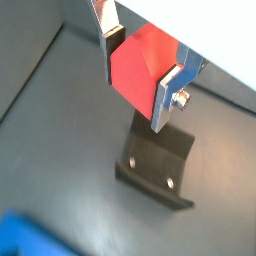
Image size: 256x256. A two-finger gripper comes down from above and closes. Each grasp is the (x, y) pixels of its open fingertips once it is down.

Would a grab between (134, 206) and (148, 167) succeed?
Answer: Yes

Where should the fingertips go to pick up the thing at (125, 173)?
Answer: [[145, 201], [150, 179]]

